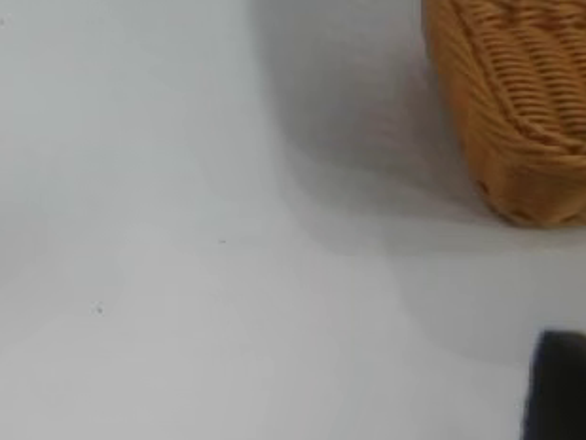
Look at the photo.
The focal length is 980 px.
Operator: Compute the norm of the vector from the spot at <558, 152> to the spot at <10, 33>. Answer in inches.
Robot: about 12in
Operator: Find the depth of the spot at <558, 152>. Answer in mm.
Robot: about 386mm
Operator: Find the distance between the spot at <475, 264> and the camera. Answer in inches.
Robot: about 18in
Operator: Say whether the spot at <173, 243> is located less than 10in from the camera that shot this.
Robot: no
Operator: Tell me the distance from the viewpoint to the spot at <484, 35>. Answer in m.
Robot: about 0.53m
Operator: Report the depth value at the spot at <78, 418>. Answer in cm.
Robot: about 39cm
